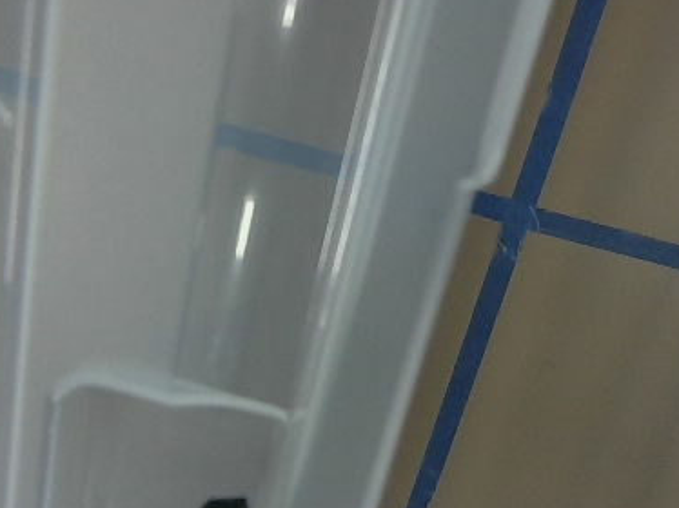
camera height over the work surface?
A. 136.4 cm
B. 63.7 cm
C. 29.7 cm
C.
